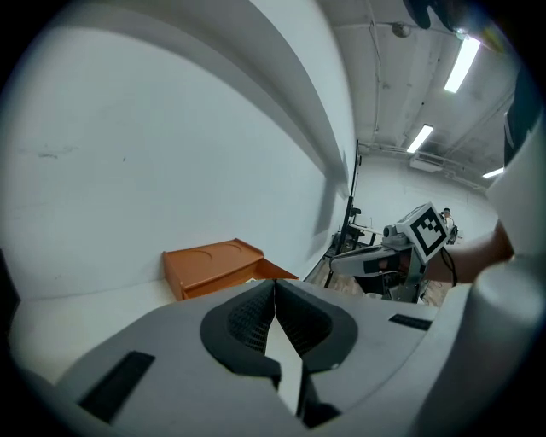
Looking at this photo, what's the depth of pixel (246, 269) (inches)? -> The depth of pixel (246, 269) is 15.9 inches.
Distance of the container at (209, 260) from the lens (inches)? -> The container at (209, 260) has a depth from the camera of 14.2 inches.
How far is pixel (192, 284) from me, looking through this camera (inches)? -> The scene depth at pixel (192, 284) is 9.9 inches.
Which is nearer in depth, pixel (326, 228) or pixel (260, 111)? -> Of pixel (326, 228) and pixel (260, 111), the lower depth value goes to pixel (260, 111).
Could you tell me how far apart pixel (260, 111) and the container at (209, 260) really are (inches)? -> The container at (209, 260) lies at a distance from pixel (260, 111) of about 26.1 inches.
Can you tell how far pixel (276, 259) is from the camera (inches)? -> Pixel (276, 259) has a depth from the camera of 37.9 inches.
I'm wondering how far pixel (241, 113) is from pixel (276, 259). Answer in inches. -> Between pixel (276, 259) and pixel (241, 113), the distance is 36.3 inches.
